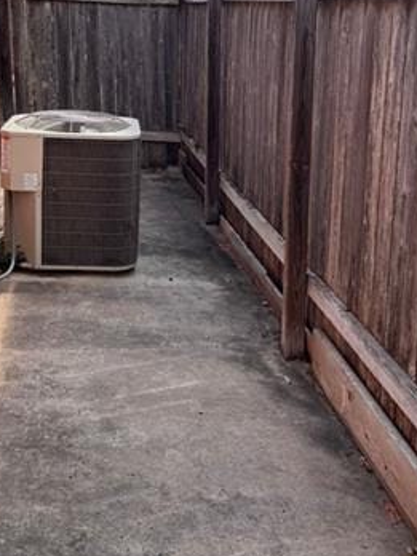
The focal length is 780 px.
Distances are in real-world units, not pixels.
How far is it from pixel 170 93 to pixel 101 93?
0.78 m

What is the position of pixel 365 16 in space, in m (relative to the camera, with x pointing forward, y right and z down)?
(3.12, 0.63, -1.05)

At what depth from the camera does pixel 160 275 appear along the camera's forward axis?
534cm

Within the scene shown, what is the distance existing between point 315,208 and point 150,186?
444 centimetres

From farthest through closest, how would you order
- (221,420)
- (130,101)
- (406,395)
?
(130,101)
(221,420)
(406,395)

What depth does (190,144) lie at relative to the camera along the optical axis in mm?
7903

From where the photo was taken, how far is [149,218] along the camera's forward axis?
270 inches

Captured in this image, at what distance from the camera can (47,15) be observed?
822 centimetres

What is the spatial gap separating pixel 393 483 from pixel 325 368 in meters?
0.88

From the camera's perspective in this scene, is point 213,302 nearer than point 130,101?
Yes

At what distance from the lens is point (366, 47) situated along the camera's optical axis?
3118mm

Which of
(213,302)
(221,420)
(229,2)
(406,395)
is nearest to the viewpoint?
(406,395)

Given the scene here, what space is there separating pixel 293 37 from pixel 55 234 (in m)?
2.07

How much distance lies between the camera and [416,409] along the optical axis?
2.72m

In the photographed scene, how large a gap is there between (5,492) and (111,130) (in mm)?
2979

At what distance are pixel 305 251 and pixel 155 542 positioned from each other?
1.81 meters

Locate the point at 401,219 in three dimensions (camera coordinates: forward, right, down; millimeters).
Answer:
(2853, 691, -214)

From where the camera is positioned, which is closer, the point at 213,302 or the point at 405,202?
the point at 405,202

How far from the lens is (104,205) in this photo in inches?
201

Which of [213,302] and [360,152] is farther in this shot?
[213,302]

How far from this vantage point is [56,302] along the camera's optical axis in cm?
474

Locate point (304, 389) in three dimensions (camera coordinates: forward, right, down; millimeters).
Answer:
(3848, 455, 527)

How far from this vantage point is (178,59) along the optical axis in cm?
851
